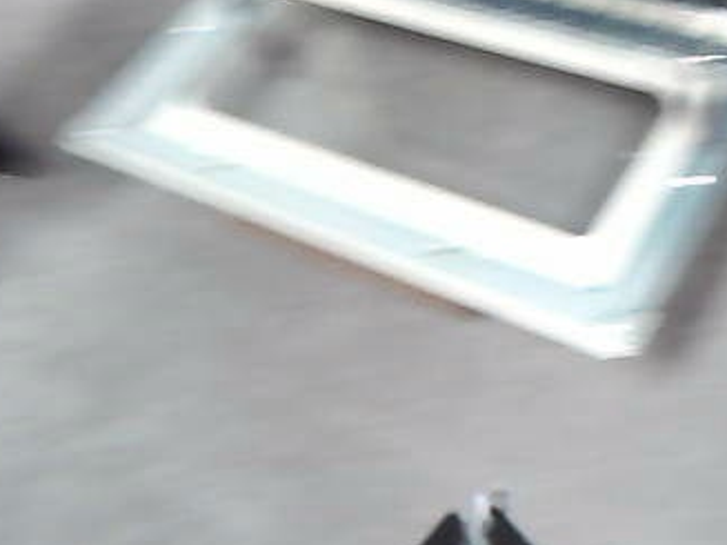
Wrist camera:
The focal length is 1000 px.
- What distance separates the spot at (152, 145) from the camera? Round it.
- ~0.55 metres.
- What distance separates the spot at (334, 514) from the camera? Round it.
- ~0.40 metres.
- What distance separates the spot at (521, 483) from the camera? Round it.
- ~0.38 metres.
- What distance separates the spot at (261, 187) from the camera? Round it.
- ~0.50 metres.
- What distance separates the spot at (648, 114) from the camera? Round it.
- ~0.48 metres.
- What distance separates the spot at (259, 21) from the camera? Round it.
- ~0.60 metres.
